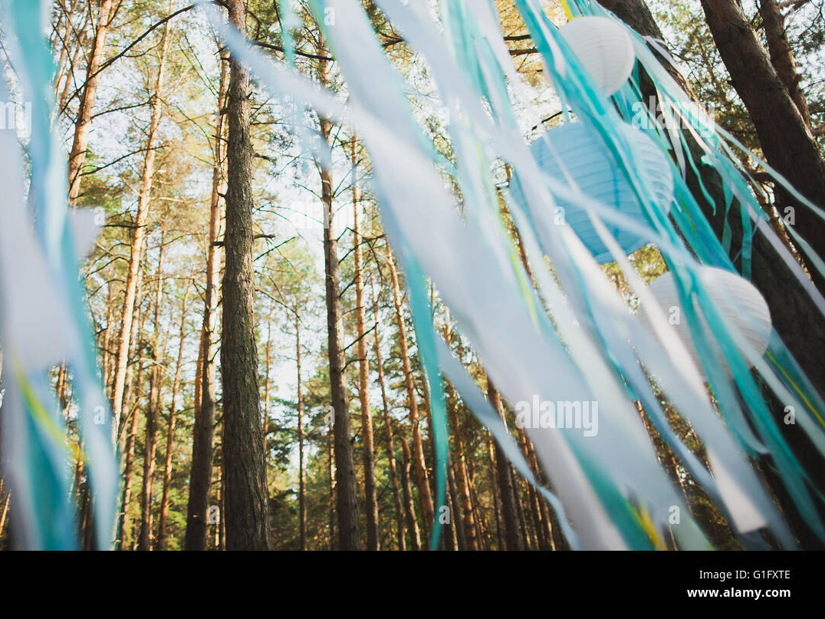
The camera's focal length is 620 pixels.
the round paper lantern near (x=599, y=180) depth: 139 centimeters
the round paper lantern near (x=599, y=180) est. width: 33 centimeters
